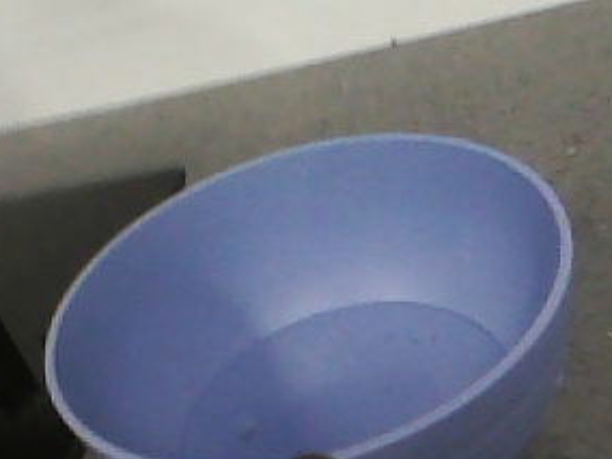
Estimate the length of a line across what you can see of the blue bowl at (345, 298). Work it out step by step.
Actual span ≈ 14.5 cm
Edges: (54, 320), (564, 347)
Apparent span = √((564 − 54)² + (347 − 320)²) = 511 px
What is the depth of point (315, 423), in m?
0.333
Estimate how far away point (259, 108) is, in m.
0.553
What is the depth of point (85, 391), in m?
0.298
